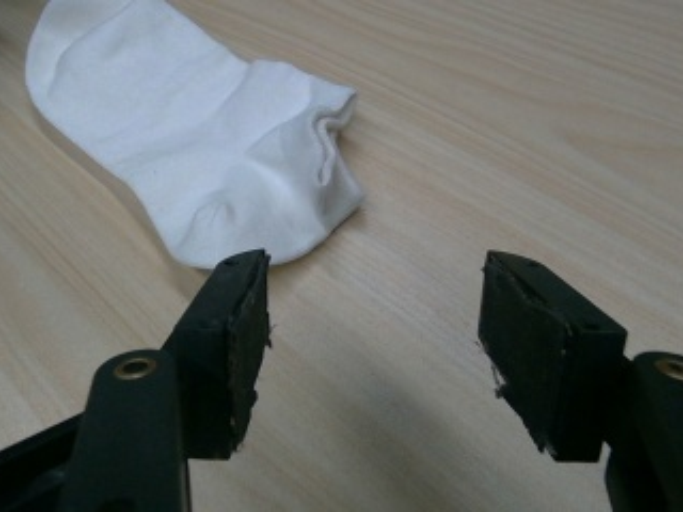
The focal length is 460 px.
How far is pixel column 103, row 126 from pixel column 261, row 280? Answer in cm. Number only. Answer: 14.3
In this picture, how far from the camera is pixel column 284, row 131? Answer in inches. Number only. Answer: 6.6
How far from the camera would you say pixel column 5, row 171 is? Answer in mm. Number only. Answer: 190
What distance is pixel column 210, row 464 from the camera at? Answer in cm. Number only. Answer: 12.7
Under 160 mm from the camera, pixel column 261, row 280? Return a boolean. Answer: true
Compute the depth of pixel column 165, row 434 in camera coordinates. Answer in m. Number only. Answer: 0.055
